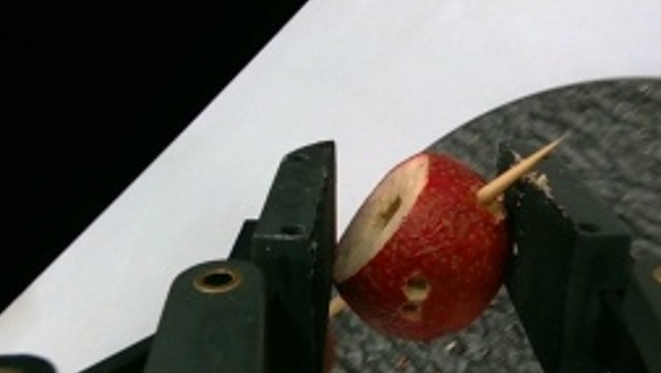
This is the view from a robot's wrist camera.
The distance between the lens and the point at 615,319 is 2.7 inches.
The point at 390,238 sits 3.6 inches from the camera.
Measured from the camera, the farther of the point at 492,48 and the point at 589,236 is the point at 492,48.
